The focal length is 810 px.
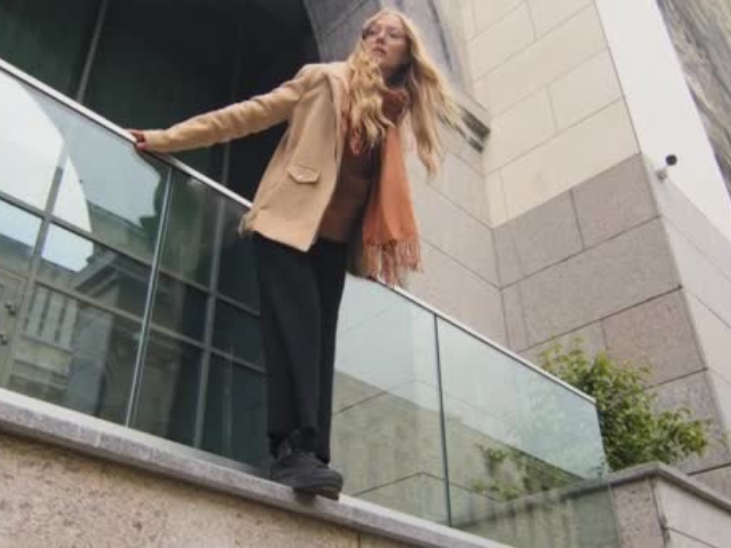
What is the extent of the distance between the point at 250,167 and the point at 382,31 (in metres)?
5.35

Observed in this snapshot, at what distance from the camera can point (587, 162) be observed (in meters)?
8.24

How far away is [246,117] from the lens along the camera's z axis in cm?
342

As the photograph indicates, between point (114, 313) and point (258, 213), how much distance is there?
2.36 feet

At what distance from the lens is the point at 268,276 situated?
10.5 feet

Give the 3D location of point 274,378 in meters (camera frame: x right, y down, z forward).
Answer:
(-0.35, 0.40, 3.06)

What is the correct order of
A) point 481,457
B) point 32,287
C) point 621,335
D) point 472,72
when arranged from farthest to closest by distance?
point 472,72
point 621,335
point 481,457
point 32,287

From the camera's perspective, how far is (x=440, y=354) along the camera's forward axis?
4.88 m

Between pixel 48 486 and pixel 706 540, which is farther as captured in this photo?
pixel 706 540

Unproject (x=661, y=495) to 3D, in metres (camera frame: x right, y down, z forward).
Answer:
(1.78, 1.34, 4.93)

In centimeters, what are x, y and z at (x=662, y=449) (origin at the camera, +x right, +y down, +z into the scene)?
(207, 123, 571)

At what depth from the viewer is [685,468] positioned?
632cm

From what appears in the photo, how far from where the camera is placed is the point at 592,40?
29.0 feet

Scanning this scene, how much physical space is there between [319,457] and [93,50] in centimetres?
631

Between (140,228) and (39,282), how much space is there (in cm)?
57

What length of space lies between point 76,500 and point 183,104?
22.5 ft

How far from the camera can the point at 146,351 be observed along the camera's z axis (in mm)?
3309

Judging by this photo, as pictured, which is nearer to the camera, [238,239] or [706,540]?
[238,239]

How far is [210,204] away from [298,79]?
0.77 meters

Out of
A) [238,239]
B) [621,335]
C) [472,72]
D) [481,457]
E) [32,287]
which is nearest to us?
[32,287]

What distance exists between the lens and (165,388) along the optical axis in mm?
3312

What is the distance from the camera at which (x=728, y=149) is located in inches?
440

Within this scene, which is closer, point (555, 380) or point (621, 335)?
point (555, 380)
